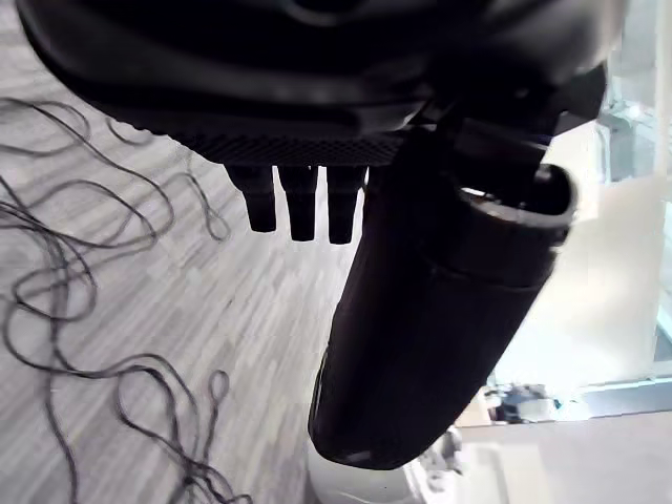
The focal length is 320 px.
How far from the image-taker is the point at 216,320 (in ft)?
3.220

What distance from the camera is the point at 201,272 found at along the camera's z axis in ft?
3.185

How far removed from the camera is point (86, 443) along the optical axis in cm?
61.2

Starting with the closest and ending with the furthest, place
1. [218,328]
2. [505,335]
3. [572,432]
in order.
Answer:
[505,335]
[218,328]
[572,432]

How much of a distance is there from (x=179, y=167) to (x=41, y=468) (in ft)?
2.571

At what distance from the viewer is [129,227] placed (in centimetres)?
79.1

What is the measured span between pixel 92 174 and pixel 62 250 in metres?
0.196

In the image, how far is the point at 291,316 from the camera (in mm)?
1367

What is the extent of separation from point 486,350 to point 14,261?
81.8cm

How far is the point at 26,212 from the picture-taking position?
0.603m

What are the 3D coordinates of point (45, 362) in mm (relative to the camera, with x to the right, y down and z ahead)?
(-570, 184, 585)

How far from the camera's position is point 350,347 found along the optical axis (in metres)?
0.075

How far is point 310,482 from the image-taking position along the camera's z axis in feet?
3.942

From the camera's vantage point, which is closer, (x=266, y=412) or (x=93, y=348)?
(x=93, y=348)

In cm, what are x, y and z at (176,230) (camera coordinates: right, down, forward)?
(-50.8, -9.5, 92.1)

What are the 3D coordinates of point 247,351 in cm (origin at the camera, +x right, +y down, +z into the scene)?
(-35.6, 29.4, 107.3)

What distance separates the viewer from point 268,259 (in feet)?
4.308

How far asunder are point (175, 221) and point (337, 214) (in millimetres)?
951

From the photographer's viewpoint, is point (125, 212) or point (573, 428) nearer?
point (125, 212)

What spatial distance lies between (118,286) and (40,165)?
0.930 feet

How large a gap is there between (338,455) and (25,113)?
0.915 metres

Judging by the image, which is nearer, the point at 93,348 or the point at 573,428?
the point at 93,348

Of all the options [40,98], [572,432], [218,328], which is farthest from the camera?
[572,432]
